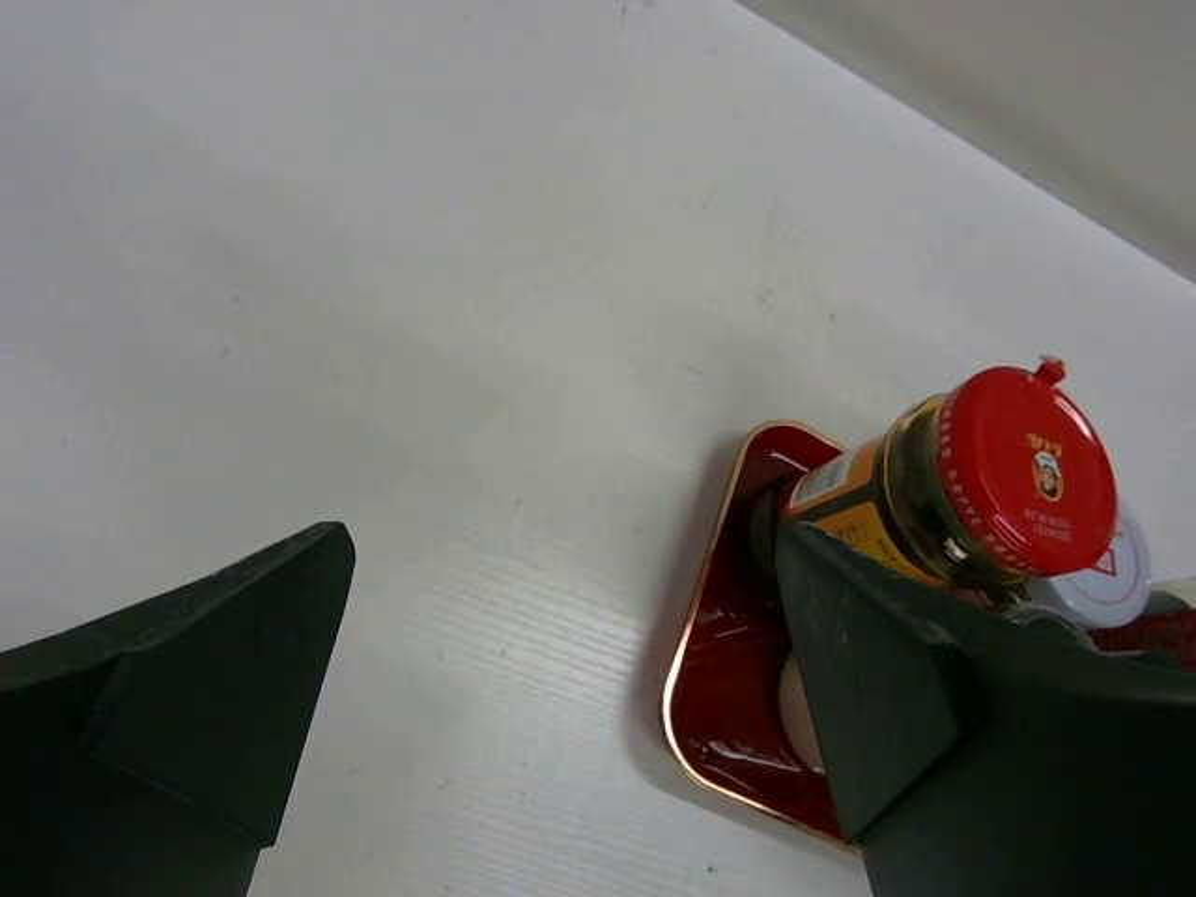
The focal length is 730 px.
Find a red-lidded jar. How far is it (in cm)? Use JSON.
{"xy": [985, 490], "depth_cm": 20.6}
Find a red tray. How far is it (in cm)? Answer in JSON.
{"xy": [720, 714], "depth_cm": 30.1}
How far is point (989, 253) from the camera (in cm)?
46.7
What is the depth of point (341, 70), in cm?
34.4
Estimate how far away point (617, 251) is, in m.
0.36
